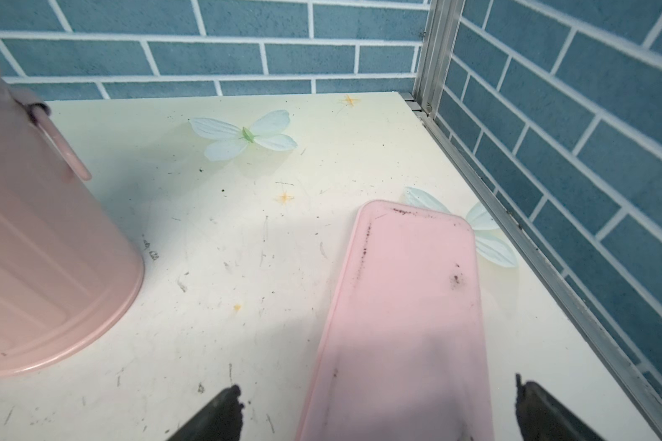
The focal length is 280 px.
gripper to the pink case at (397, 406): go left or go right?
Right, as far as I can tell.
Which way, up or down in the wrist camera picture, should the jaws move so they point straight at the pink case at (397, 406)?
Shift down, then it points at the pink case at (397, 406).
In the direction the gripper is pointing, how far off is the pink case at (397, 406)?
Approx. 2.3 centimeters.
